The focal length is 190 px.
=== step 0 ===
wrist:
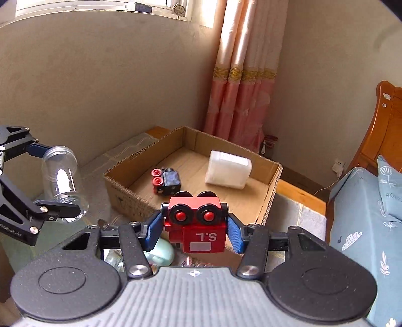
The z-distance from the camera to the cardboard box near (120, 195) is 274 millimetres.
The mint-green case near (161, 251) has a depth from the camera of 253 millimetres.
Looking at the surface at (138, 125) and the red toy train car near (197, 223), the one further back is the surface at (138, 125).
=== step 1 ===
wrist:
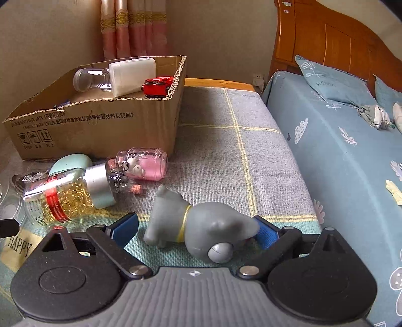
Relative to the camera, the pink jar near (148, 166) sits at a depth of 177 millimetres.
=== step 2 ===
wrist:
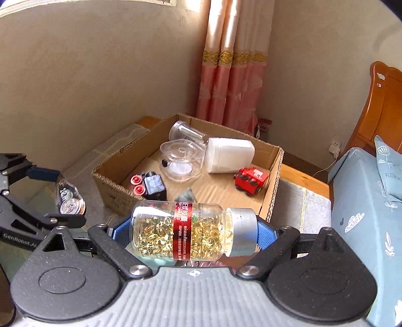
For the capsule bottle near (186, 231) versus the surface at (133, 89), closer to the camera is the capsule bottle near (186, 231).
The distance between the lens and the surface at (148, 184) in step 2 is 287 millimetres.
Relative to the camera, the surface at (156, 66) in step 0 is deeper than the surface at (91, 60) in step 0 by 172 millimetres.
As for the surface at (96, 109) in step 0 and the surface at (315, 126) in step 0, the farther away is the surface at (315, 126) in step 0.
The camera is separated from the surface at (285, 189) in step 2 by 369 millimetres.
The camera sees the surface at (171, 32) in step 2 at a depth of 457 millimetres.
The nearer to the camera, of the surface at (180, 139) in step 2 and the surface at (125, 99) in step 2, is the surface at (180, 139) in step 2.
